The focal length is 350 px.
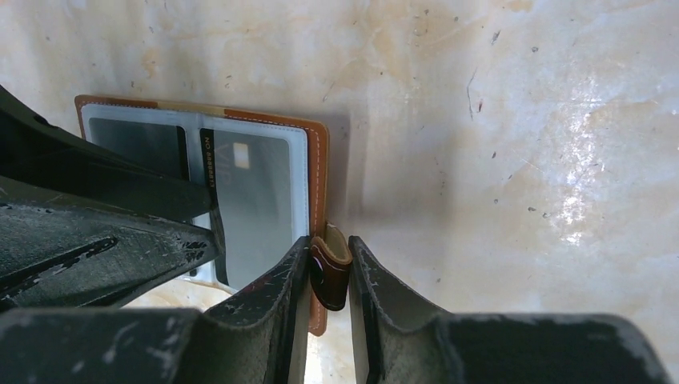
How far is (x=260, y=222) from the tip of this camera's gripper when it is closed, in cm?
3.7

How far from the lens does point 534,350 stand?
3.1 cm

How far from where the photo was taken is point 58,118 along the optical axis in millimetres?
212

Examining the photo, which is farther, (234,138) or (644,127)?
(234,138)

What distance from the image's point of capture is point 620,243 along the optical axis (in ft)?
0.403

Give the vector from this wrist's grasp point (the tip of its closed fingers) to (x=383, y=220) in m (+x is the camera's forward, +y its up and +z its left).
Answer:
(0.004, 0.009, -0.023)

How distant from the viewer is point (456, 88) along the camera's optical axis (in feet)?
0.418

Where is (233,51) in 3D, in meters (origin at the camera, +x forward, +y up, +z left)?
(0.156, 0.064, 0.048)

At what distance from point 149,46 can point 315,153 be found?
0.107m

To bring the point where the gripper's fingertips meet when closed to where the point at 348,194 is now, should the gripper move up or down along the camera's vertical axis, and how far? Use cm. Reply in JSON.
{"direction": "up", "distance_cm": 2.0}

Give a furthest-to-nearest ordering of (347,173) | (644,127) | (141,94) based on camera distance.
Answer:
(141,94) > (347,173) > (644,127)

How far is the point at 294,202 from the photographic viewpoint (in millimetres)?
150

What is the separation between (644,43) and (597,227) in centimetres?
6.1

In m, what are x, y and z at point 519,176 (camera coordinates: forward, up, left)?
(0.128, 0.007, -0.067)

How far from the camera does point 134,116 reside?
0.571ft

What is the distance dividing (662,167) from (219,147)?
0.553ft

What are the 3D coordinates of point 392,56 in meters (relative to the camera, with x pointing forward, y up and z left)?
(0.132, 0.053, -0.020)

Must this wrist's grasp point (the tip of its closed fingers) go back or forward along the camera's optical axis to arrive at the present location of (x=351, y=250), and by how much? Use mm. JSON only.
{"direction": "back", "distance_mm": 22}

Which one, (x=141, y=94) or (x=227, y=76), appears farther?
(x=141, y=94)

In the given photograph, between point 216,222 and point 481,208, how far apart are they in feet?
0.404

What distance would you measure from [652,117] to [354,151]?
0.102 m

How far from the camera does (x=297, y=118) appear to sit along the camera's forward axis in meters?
0.154

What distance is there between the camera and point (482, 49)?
0.396ft

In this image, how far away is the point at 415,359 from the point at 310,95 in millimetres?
129

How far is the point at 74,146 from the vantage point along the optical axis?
5.84 inches

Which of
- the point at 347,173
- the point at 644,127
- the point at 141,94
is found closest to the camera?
the point at 644,127
